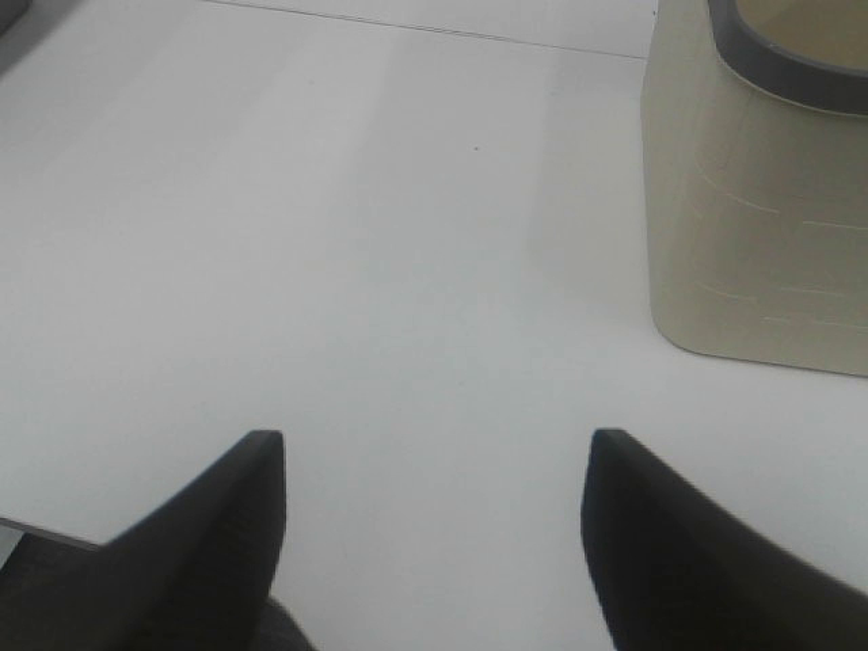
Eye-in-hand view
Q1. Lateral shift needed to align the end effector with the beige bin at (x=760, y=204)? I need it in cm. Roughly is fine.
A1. right: 16 cm

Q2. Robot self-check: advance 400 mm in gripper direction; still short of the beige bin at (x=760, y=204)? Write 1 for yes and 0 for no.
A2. 0

